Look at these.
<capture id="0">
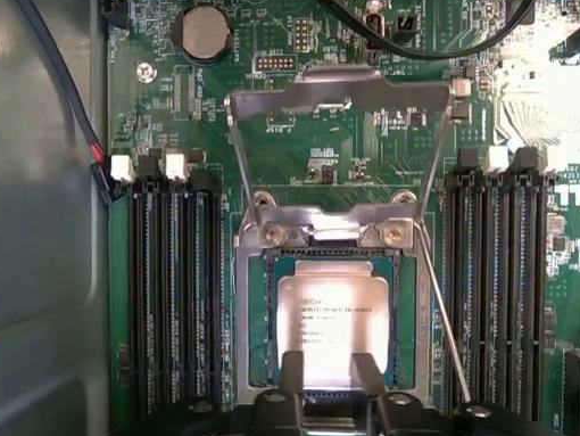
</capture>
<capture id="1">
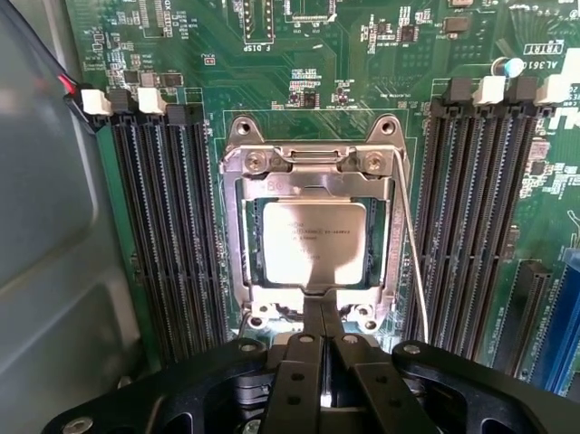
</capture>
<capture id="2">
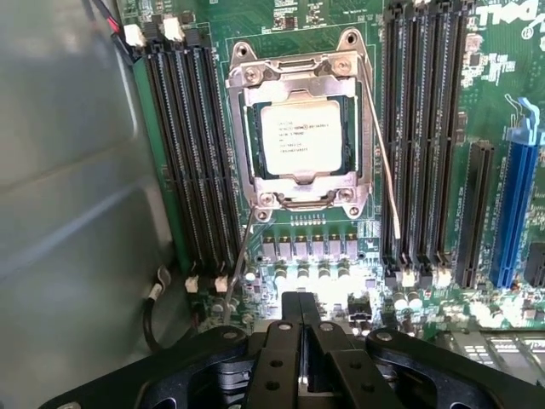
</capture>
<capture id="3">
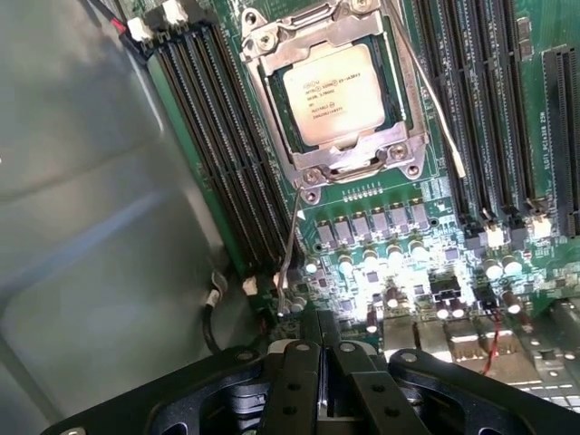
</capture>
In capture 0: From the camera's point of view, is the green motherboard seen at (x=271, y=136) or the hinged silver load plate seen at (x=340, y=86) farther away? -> The green motherboard, it's more distant.
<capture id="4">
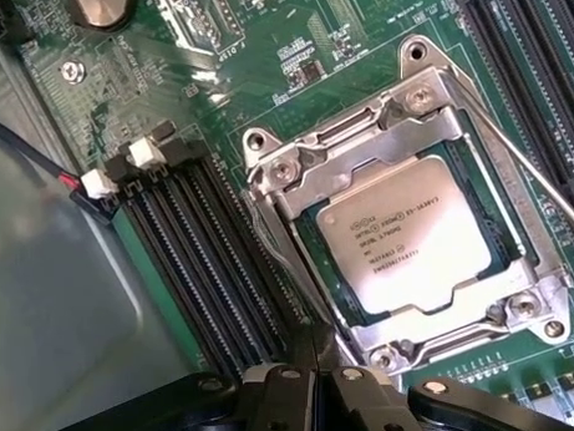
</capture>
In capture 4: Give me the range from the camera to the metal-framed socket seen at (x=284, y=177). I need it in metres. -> Somewhere near 0.156 metres.
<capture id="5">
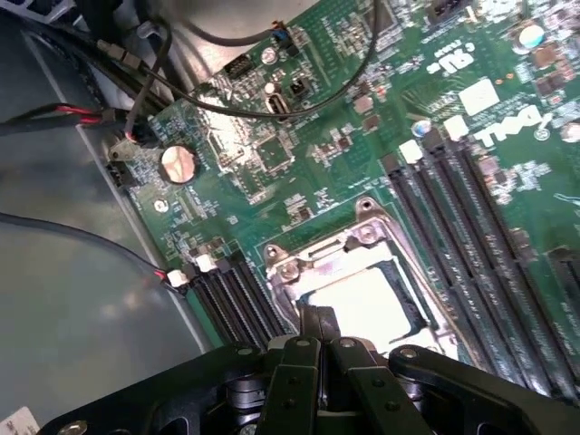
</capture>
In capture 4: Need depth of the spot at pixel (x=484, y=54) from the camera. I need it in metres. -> About 0.141 metres from the camera.
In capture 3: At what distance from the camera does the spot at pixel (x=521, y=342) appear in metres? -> 0.198 metres from the camera.
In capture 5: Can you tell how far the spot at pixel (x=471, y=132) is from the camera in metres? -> Approximately 0.164 metres.
